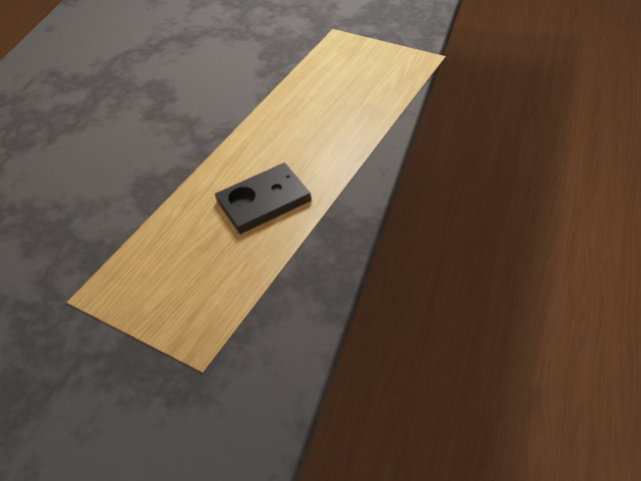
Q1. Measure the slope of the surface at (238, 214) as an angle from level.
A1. roughly 1°

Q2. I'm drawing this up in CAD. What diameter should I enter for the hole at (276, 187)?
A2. roughly 14 millimeters

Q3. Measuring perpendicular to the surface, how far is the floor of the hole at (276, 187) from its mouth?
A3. roughly 5 millimeters

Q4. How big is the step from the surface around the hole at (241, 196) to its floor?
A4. roughly 13 millimeters

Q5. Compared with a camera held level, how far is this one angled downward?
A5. roughly 48°

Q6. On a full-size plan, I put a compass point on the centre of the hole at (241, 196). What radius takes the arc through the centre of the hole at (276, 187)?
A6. roughly 46 millimeters

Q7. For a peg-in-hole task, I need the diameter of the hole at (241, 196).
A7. roughly 36 millimeters

